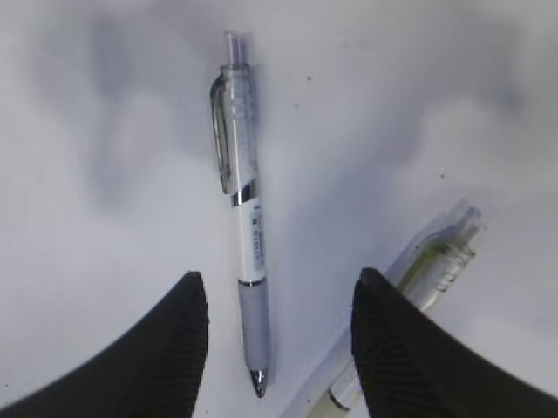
Q1. How much distance lies between the grey-grip pen @ (245, 226) and the surface at (514, 124), point to point? In inches, please.
A1. About 4.3 in

Q2. What distance is the grey-grip pen @ (245, 226) from the camera at? In inches, please.
A2. About 6.7 in

Q3. Of the surface at (388, 105) and the surface at (324, 379), which one is farther from the camera?
A3. The surface at (324, 379)

Q4. What's the camera's distance to the surface at (514, 124)? In inches, please.
A4. About 6.4 in

Q5. What depth does the camera see the surface at (228, 292) at? In inches, please.
A5. About 7.3 in

Q6. depth of the surface at (500, 236)
In inches, please.
A6. About 6.8 in

